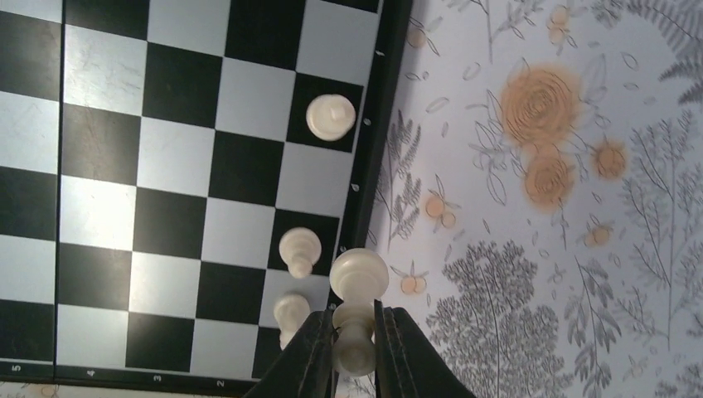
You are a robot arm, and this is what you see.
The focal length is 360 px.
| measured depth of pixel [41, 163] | 155 millimetres. |
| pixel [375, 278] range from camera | 113 millimetres. |
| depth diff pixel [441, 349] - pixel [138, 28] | 69 millimetres. |
